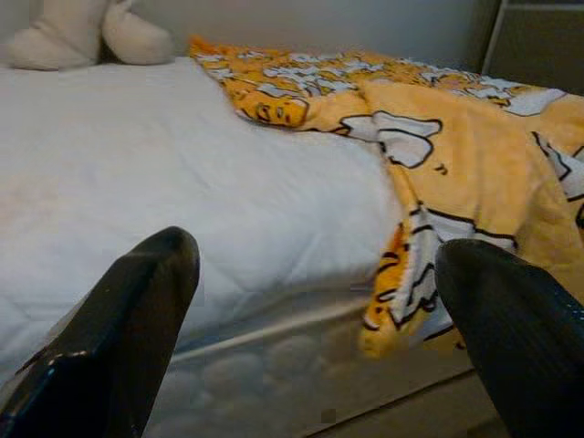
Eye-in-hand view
The yellow-orange blanket near (474, 155) appears at a camera distance of 20.0 in.
The bed near (165, 182) appears at a camera distance of 18.7 in.
Pixel (379, 109) appears at a camera distance of 24.4 in.
Pixel (331, 244) appears at a camera distance of 16.9 in.
Pixel (69, 316) appears at a camera distance of 2.5 in.
